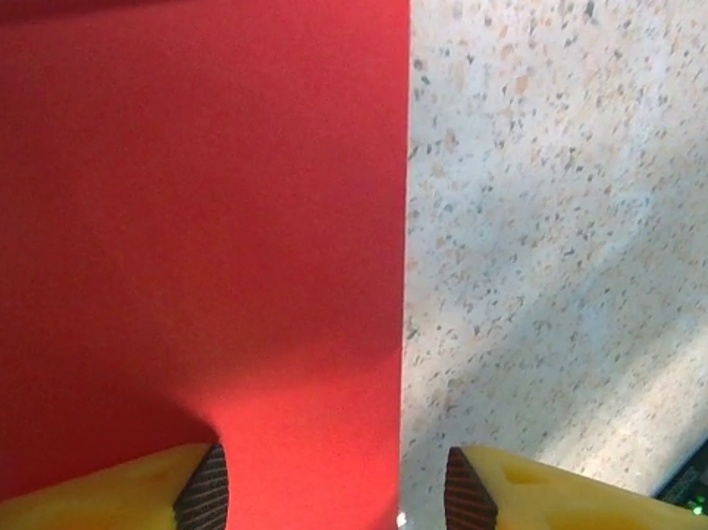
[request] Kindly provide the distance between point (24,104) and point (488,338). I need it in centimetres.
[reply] 12.8 centimetres
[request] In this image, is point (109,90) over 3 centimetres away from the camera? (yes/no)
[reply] yes
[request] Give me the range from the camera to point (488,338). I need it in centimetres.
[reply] 16.1 centimetres
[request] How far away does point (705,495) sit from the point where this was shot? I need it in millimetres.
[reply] 373 millimetres
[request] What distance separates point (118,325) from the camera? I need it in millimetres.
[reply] 83 millimetres
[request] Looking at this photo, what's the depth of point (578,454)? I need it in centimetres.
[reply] 24.3 centimetres
